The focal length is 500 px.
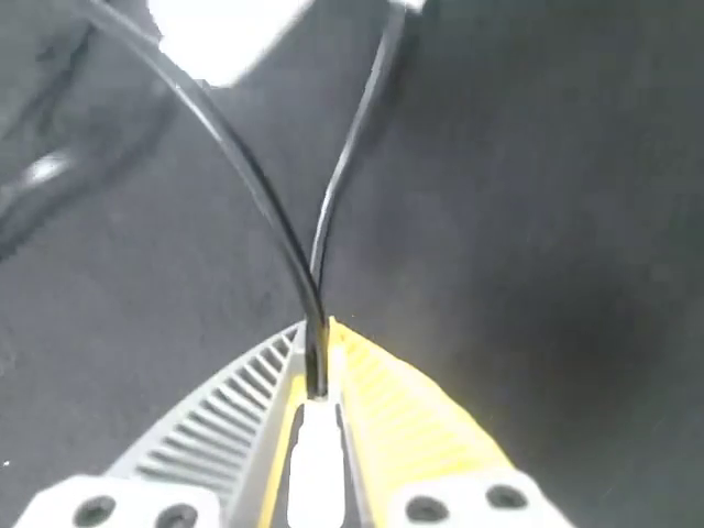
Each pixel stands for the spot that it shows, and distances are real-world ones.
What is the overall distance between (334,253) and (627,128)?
11.3 cm

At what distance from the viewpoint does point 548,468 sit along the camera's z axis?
222mm

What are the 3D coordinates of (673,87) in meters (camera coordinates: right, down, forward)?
(0.113, -0.058, 0.170)

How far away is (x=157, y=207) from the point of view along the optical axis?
0.191m

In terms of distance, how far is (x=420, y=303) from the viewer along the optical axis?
0.200 meters

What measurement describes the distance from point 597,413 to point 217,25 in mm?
212

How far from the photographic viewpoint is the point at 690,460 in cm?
21.9

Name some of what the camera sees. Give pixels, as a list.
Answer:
- white plug (316, 462)

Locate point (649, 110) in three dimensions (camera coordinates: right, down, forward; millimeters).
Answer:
(107, -51, 173)

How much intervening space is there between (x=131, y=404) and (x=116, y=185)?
9.6 centimetres

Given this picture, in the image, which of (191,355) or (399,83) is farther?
(191,355)

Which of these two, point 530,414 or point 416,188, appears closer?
point 416,188

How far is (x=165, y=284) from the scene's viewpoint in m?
0.201

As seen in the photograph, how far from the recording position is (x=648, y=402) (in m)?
0.210

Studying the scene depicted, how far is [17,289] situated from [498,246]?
19.2 cm

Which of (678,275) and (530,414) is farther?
(530,414)

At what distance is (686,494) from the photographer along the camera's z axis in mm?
225

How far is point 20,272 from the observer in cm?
20.1
